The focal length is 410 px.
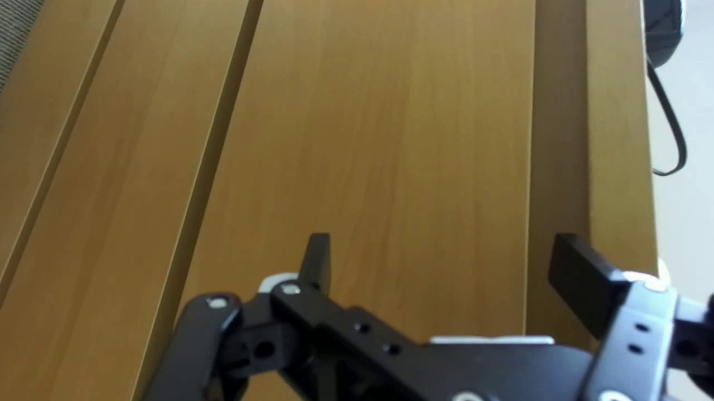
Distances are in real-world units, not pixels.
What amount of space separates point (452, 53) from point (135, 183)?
0.866ft

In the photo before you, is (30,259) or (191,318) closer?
(191,318)

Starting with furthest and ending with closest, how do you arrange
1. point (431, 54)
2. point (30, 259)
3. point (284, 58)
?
point (30, 259) → point (284, 58) → point (431, 54)

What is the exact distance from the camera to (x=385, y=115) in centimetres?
23.3

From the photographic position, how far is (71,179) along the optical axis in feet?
1.255

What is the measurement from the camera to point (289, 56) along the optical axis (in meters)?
0.290

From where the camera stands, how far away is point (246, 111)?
0.960ft

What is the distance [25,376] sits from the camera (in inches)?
12.27

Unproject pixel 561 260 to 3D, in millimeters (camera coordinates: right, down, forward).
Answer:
(74, 22, 150)

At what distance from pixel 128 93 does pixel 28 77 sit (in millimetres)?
255

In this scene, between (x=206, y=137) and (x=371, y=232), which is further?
(x=206, y=137)

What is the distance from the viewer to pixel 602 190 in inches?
6.74

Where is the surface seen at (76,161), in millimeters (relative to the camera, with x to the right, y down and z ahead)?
(-270, -38, 389)

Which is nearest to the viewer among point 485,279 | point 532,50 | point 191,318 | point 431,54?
point 191,318

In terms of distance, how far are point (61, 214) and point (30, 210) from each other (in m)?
0.061

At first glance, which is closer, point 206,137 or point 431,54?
point 431,54

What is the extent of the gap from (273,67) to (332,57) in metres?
0.051

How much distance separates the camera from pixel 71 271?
1.087ft

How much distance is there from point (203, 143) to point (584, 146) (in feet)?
0.819

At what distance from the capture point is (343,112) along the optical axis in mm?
248

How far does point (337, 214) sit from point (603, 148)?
13.1cm

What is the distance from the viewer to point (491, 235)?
0.184 meters

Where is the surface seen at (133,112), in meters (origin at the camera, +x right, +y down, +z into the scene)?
(-0.206, -0.082, 0.371)
